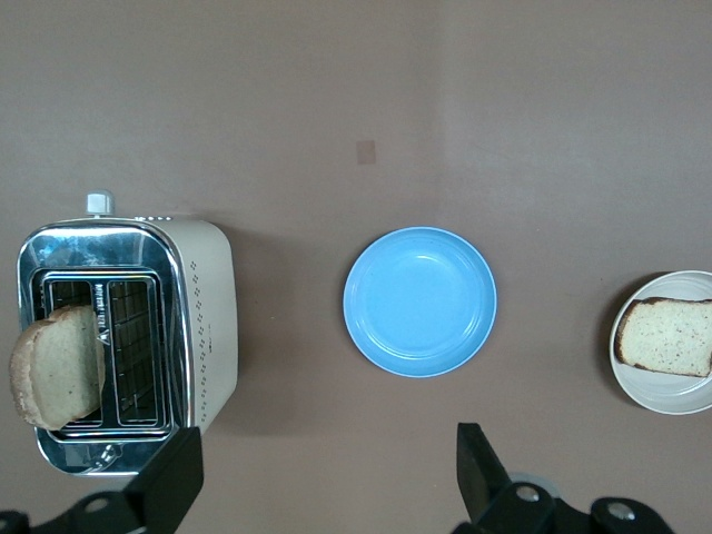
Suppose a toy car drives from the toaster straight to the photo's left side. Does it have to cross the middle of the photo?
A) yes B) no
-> B
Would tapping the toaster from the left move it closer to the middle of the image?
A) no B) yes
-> B
